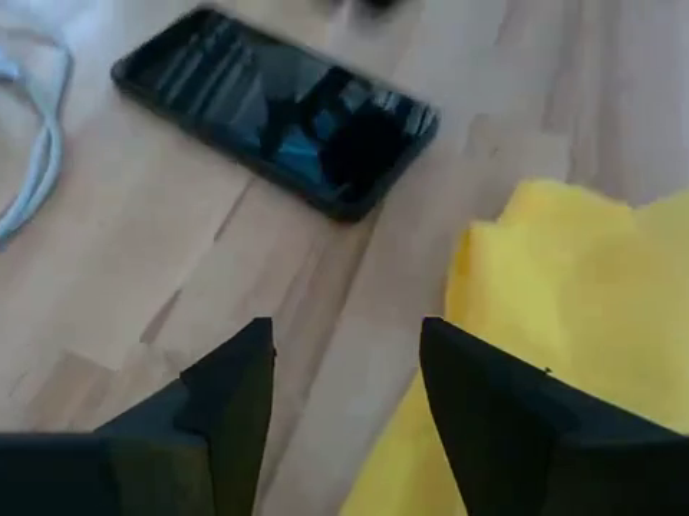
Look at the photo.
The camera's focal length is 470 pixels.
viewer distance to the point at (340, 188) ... 7in.
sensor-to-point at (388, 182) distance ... 8in.
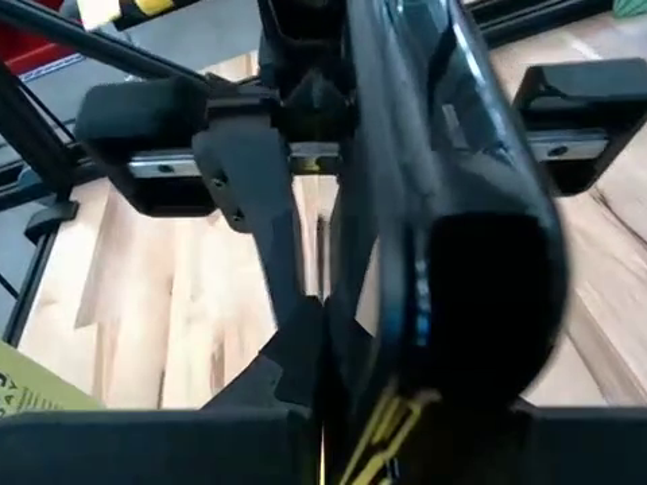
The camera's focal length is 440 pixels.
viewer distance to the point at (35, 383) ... 9in.
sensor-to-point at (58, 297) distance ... 15in.
